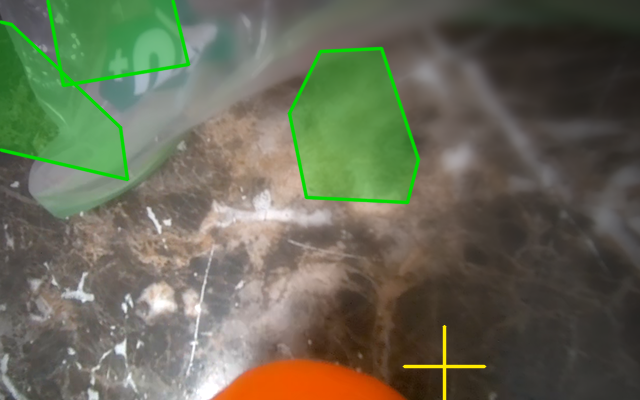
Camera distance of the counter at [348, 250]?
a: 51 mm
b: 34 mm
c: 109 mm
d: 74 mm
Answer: c: 109 mm
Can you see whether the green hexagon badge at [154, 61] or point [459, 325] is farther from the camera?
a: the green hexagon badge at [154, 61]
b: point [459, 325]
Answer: a: the green hexagon badge at [154, 61]
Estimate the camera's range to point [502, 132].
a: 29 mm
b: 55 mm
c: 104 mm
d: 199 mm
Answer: c: 104 mm
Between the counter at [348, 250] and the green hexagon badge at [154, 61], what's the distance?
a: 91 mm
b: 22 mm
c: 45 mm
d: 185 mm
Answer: a: 91 mm
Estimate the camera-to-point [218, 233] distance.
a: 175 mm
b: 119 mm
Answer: b: 119 mm
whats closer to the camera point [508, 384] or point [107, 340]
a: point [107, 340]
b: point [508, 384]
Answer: b: point [508, 384]
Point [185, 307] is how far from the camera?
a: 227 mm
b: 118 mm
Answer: b: 118 mm
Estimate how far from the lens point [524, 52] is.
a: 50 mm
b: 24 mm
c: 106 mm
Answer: c: 106 mm
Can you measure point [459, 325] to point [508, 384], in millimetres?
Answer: 19 mm
